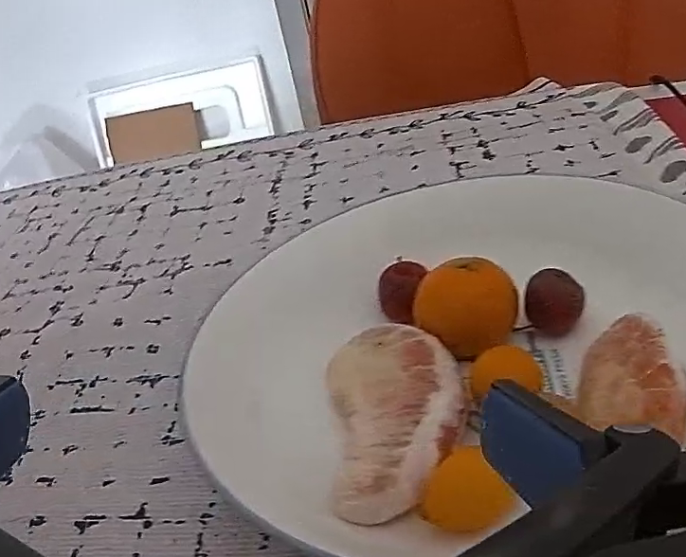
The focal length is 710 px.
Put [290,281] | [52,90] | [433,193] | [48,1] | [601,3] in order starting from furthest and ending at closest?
[52,90] → [48,1] → [601,3] → [433,193] → [290,281]

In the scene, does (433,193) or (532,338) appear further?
(433,193)

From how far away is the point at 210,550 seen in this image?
209 mm

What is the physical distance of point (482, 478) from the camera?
187 millimetres

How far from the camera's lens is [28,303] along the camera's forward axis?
360 mm

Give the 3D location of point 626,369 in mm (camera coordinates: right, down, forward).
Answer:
(90, 30, 211)

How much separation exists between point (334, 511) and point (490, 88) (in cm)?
61.9

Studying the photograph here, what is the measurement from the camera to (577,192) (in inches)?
11.43

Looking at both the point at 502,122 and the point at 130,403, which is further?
the point at 502,122

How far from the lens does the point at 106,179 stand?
0.522 m

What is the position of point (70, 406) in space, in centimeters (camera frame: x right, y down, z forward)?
(-11.5, 5.7, 28.4)

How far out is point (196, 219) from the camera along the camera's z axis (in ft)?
1.375

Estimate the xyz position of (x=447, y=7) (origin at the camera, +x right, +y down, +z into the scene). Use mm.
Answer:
(117, -284, 708)

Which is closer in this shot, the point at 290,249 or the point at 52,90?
the point at 290,249

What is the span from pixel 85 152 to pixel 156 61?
1.084ft

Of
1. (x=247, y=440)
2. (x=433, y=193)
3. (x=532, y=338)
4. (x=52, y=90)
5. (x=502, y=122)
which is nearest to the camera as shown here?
(x=247, y=440)

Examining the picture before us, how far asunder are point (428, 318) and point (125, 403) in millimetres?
129

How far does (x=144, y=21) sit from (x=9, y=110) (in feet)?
1.553

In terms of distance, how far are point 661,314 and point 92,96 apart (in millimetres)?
1723

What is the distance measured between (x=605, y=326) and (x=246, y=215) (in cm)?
22.6

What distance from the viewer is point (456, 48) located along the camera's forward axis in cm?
71.5

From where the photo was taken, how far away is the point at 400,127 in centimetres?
49.1

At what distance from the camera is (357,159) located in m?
0.448
